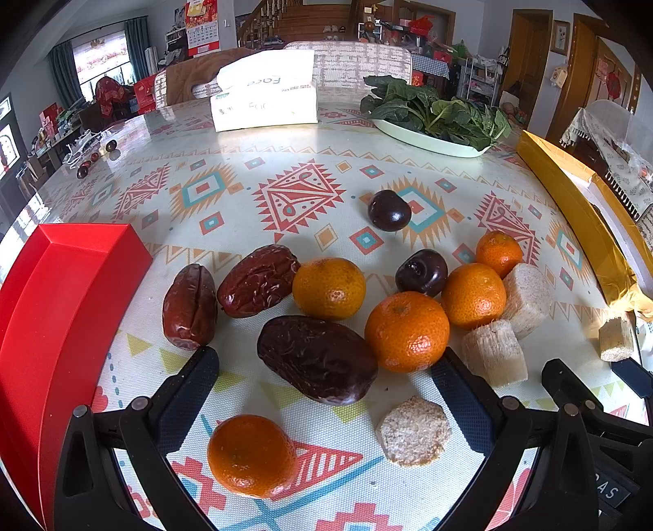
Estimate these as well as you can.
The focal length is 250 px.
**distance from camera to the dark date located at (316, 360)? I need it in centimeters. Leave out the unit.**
8.7

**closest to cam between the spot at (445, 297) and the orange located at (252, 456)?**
orange located at (252, 456)

